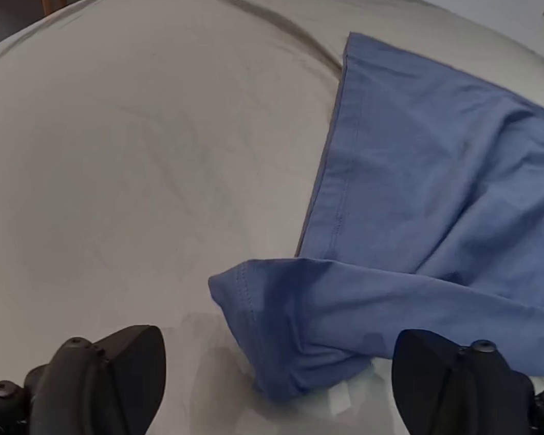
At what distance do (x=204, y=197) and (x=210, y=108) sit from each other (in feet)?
0.34

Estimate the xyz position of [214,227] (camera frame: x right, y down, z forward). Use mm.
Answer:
(-35, 6, 176)

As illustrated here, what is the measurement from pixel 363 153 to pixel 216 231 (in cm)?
13.2

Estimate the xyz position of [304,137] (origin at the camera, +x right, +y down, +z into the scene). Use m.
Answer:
(0.027, -0.065, 0.231)

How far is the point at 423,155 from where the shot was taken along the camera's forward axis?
0.747 ft

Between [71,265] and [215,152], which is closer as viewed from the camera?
[71,265]

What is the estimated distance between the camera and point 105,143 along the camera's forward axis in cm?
21.3

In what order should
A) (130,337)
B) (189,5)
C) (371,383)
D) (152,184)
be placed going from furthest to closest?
(189,5) → (152,184) → (371,383) → (130,337)

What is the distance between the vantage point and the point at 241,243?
6.72 inches

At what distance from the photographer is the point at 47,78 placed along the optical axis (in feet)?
0.91

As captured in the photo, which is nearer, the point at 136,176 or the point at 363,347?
the point at 363,347

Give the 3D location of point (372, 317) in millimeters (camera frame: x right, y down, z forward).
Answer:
(52, 53, 143)

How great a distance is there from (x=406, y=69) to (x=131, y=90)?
34.8 centimetres

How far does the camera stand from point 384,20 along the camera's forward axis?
0.53 meters

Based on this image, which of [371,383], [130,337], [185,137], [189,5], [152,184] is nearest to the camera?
[130,337]

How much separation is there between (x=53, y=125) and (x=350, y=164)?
0.903 feet

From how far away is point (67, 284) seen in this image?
14.4cm

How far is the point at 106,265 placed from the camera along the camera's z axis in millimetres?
154

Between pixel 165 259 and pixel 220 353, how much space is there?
0.06 meters

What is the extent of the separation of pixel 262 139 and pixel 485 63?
60.5 cm

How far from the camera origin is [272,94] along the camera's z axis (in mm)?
268

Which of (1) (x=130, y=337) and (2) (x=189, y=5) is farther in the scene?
(2) (x=189, y=5)

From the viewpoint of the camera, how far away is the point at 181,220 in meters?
0.18
